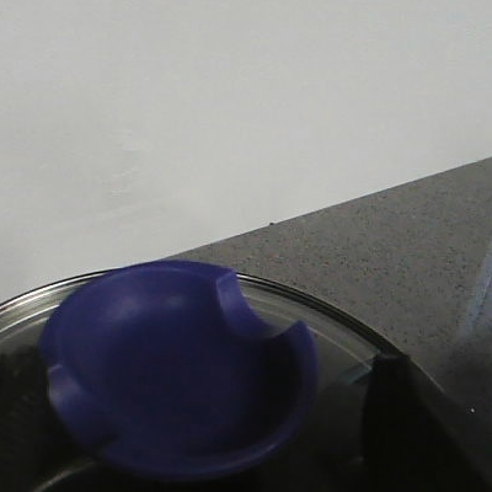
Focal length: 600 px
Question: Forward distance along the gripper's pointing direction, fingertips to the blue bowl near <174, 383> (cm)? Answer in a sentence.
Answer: Projected onto the approach axis, the distance from the fingertips to the blue bowl near <174, 383> comes to 1.1cm.

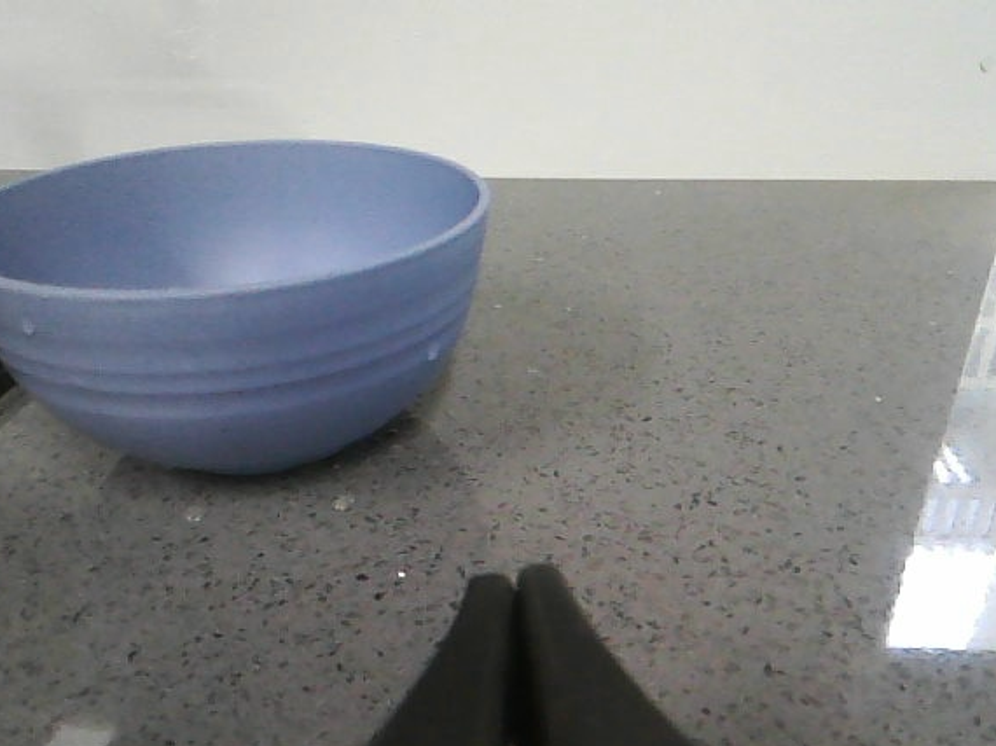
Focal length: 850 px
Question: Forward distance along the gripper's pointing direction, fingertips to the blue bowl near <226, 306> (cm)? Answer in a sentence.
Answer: Projected onto the approach axis, the distance from the fingertips to the blue bowl near <226, 306> comes to 8.5cm.

